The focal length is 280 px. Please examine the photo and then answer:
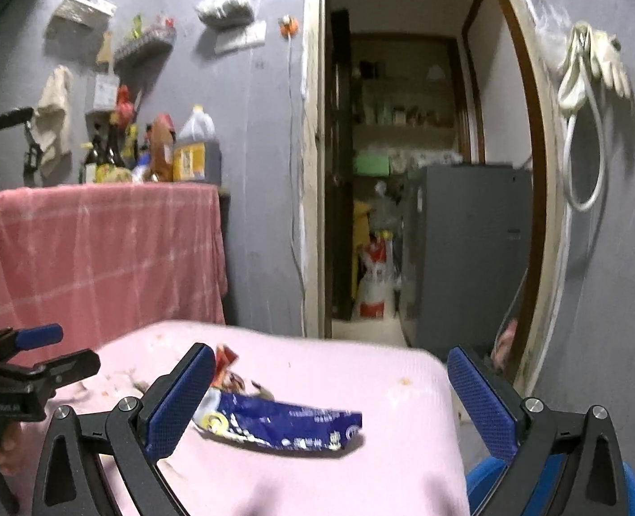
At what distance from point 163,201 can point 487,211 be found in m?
1.068

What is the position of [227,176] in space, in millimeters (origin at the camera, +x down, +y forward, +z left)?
(-230, 729, 254)

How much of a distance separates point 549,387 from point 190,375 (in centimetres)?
106.1

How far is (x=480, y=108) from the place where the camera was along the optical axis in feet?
4.570

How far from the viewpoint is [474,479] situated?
195 millimetres

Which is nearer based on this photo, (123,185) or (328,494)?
(328,494)

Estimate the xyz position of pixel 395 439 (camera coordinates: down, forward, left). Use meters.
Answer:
(0.149, 0.184, -0.063)

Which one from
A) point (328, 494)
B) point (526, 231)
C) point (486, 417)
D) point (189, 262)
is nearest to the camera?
point (486, 417)

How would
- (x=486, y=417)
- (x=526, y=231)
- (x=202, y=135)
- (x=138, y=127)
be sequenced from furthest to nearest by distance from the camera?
(x=526, y=231) > (x=138, y=127) > (x=202, y=135) > (x=486, y=417)

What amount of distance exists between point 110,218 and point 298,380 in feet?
1.243

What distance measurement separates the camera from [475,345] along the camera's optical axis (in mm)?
1027

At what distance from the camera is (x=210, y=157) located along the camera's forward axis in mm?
672

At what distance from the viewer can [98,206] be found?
323 millimetres

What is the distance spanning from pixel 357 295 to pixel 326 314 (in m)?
0.854

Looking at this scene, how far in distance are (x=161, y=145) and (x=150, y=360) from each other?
57.4 cm

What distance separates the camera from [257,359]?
324mm

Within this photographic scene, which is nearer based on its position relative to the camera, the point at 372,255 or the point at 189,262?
the point at 189,262

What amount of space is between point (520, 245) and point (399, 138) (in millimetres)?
1202

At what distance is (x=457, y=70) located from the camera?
1.480 m

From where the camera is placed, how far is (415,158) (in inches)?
70.21

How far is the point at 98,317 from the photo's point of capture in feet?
1.081

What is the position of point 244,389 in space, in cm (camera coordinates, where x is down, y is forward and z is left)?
(13.2, 25.0, 7.6)

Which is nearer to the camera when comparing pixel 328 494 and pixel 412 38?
pixel 328 494
